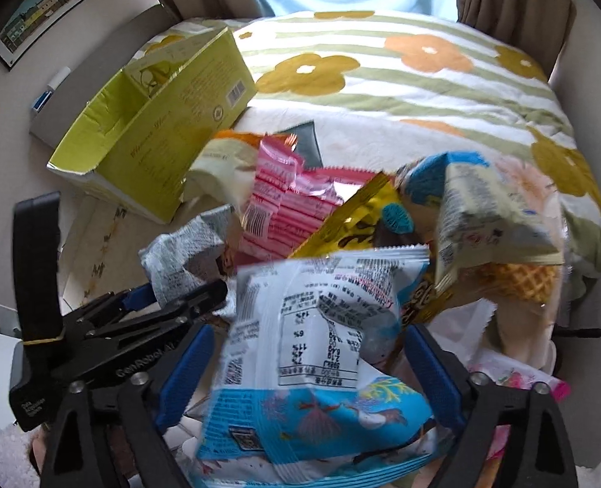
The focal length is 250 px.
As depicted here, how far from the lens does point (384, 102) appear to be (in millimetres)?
517

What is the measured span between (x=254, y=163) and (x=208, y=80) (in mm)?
143

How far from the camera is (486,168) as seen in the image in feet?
0.40

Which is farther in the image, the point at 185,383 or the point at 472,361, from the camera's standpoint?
the point at 472,361

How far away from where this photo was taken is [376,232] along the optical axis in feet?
0.50

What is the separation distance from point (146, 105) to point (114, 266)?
9.40 inches

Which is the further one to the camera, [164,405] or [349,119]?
[349,119]

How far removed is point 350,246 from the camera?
5.99 inches

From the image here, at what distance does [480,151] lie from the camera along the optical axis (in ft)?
0.71

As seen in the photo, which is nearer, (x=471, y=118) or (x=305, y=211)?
(x=305, y=211)

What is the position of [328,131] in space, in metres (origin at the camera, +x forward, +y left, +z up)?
(0.272, -0.032, 0.131)

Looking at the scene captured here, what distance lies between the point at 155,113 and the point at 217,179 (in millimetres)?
101

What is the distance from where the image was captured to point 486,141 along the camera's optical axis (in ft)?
1.18

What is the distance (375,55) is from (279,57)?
0.32 m

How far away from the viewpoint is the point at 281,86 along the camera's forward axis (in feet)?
2.01

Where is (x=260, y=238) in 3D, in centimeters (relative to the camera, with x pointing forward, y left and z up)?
(18.5, 3.0, 0.4)

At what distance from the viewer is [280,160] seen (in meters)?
0.19

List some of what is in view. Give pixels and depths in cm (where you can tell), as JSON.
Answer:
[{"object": "yellow wrapper", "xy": [360, 222], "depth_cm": 15.5}, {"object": "floral quilt", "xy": [389, 70], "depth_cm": 55.6}, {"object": "blue-and-white packet", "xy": [319, 358]}, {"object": "waffle-cone packet", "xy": [492, 231], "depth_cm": 11.2}]
